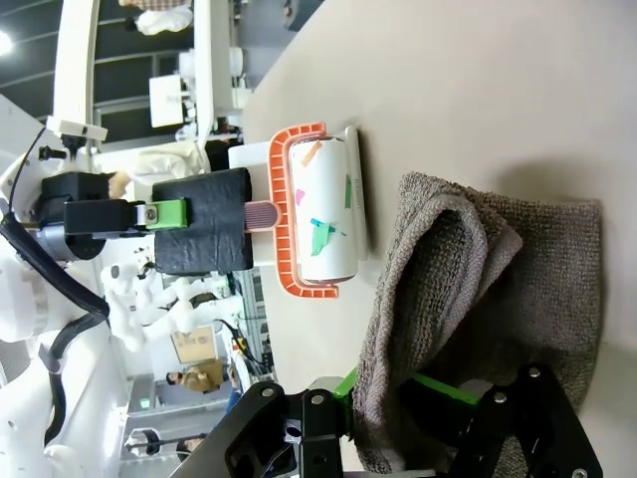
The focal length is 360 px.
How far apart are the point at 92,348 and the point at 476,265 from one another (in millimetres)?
5055

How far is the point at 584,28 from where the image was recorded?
9.1 centimetres

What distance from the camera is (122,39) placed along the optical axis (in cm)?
466.3

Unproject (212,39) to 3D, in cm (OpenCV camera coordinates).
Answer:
(-42.4, -88.3, 131.1)

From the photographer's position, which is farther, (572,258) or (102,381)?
(102,381)

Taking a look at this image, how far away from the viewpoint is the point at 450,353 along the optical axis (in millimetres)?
141

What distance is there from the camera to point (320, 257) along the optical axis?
0.846ft

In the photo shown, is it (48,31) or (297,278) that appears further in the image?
(48,31)

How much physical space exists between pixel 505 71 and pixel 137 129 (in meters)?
5.953

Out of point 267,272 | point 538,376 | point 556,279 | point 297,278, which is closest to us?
point 538,376

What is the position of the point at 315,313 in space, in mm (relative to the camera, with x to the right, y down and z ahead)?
(2, 78, 439)

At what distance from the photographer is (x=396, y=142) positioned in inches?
9.11

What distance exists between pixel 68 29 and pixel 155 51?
1.645 metres

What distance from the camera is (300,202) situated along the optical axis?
0.257m

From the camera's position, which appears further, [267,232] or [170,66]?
[170,66]

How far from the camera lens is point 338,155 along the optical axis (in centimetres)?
25.3

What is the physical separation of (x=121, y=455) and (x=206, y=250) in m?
4.968

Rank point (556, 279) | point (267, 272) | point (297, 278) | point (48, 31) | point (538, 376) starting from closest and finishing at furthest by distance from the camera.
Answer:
point (538, 376) → point (556, 279) → point (297, 278) → point (267, 272) → point (48, 31)

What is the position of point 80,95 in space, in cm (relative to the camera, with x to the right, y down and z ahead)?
(-362.0, -239.8, 445.9)

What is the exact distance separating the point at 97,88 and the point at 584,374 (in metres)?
6.374

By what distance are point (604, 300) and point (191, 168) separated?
212.1 centimetres

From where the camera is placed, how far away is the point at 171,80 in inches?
157.17

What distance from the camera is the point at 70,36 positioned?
412.5 centimetres
